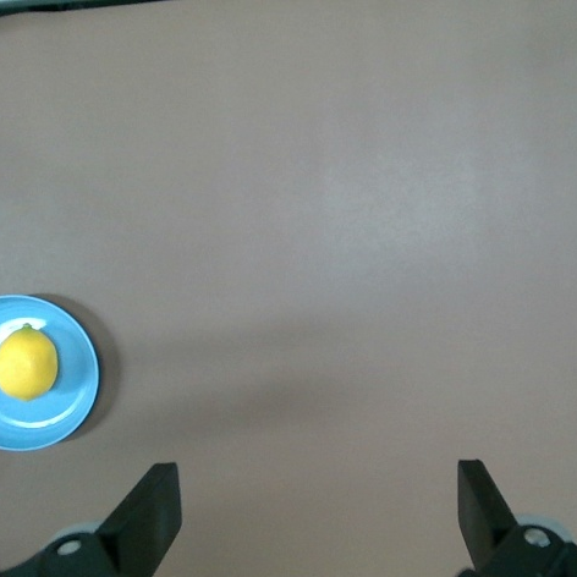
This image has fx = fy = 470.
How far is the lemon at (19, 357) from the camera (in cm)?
54.1
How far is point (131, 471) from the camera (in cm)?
63.2
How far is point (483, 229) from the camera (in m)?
0.62
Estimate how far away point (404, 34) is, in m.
0.60
